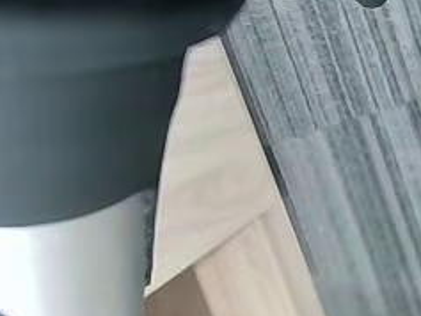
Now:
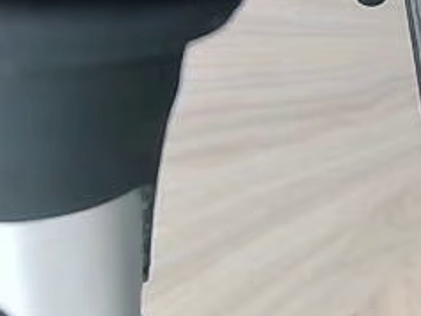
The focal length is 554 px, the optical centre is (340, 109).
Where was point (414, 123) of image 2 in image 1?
[235, 108]
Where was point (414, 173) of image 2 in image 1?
[239, 155]
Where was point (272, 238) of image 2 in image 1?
hidden
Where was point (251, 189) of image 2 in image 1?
out of view
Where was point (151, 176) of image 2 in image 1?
on the gripper
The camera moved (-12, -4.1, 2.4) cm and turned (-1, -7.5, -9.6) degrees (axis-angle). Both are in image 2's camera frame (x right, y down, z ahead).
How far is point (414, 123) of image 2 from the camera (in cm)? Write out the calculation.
Match in image 1: (235, 108)
Lens distortion: small
Corrected for the turn = (235, 108) rotated by (1, 7.5, 9.6) degrees = (311, 87)
Parallax in x = 311 − 414 = -103 px
Pixels from centre = 311 − 340 = -29 px
Depth = (focal length × move right − pixels from centre × move ahead) ÷ parallax = (554 × (-12) − (-29) × 2.4) ÷ (-103) = (-6648 − (-69.6)) ÷ (-103) = -6578.4 ÷ (-103) = 63.9 cm
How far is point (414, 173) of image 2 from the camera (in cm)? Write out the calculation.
Match in image 1: (239, 155)
Lens distortion: small
Corrected for the turn = (239, 155) rotated by (1, 7.5, 9.6) degrees = (307, 133)
Parallax in x = 307 − 414 = -107 px
Pixels from centre = 307 − 340 = -33 px
Depth = (focal length × move right − pixels from centre × move ahead) ÷ parallax = (554 × (-12) − (-33) × 2.4) ÷ (-107) = (-6648 − (-79.2)) ÷ (-107) = -6568.8 ÷ (-107) = 61.4 cm
